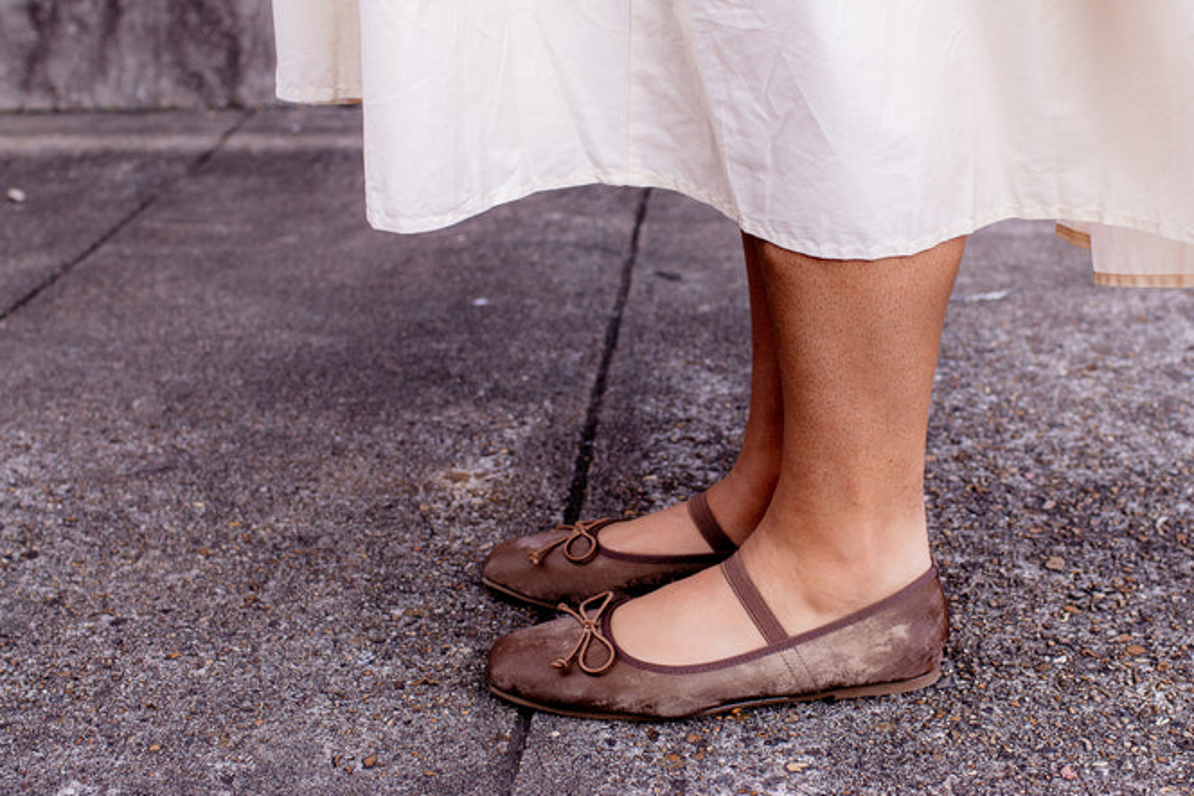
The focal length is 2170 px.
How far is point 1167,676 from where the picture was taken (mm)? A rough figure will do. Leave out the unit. 1197
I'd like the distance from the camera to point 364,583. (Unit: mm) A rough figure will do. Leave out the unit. 1322
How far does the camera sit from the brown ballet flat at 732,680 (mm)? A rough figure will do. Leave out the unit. 1163
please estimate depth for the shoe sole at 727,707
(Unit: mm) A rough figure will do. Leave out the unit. 1170
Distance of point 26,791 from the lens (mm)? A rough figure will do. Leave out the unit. 1114
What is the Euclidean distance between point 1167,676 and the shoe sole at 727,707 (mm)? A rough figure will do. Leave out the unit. 245
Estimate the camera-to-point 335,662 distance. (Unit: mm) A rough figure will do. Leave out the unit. 1231
